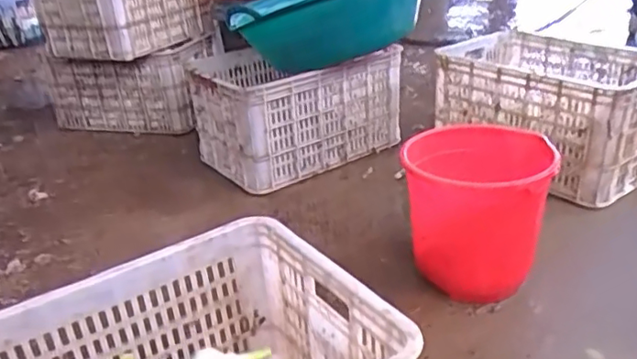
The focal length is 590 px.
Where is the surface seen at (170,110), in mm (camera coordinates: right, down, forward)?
(-520, -244, 2079)

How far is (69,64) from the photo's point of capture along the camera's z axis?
6.636ft

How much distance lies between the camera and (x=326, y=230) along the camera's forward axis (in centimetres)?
156.3

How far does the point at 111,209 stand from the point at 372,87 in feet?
2.647

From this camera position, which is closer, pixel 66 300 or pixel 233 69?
pixel 66 300

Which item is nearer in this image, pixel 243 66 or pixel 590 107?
pixel 590 107

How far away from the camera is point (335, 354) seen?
0.758 m

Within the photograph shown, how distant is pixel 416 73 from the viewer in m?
2.857

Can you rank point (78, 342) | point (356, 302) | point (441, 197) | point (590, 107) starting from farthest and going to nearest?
point (590, 107)
point (441, 197)
point (78, 342)
point (356, 302)

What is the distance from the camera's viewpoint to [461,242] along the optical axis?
1.054 metres

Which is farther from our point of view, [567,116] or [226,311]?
[567,116]

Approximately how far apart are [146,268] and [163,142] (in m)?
1.321

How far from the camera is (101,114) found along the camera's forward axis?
2.142 meters

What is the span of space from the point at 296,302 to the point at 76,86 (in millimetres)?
1576

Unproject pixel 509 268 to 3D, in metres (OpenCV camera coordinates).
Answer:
(0.355, 0.166, 1.083)

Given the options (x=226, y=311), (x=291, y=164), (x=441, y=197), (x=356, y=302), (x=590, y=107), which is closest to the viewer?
(x=356, y=302)

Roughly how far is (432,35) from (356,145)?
1.271 m

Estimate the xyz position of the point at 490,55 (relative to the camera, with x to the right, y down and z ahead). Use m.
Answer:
(0.514, -0.370, 1.743)

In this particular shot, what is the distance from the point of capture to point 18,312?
2.266 ft

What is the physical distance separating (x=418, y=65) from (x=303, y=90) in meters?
1.452

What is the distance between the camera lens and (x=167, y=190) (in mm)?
1841

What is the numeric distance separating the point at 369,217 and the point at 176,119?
0.894 meters

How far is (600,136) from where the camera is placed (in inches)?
51.05
